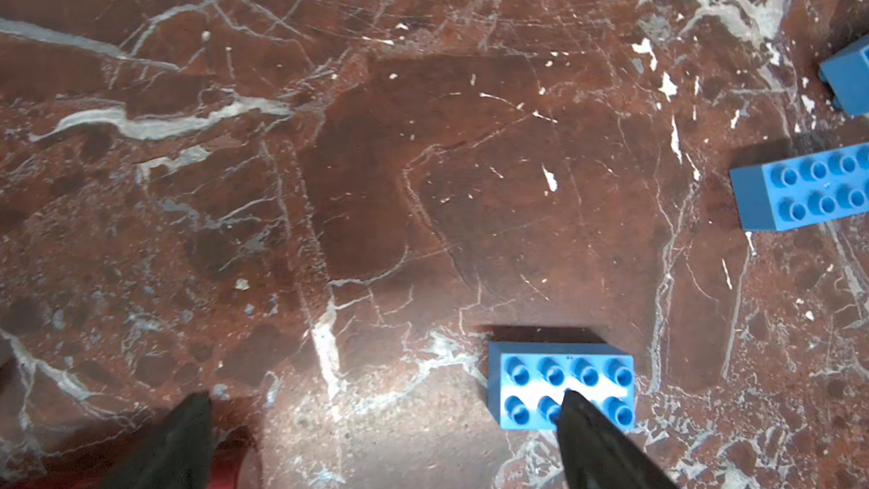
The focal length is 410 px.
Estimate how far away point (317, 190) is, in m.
0.208
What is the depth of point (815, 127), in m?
0.227
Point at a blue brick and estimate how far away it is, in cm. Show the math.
Location: (537, 372)
Opposite edges: (488, 385), (634, 387)
Apparent size = √((634 − 488)² + (387 − 385)²) = 146 px
Real size ≈ 6.5 cm
Depth = focal length × real size ÷ apparent size = 410 × 6.5 ÷ 146 = 18.3 cm
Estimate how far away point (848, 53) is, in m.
0.212
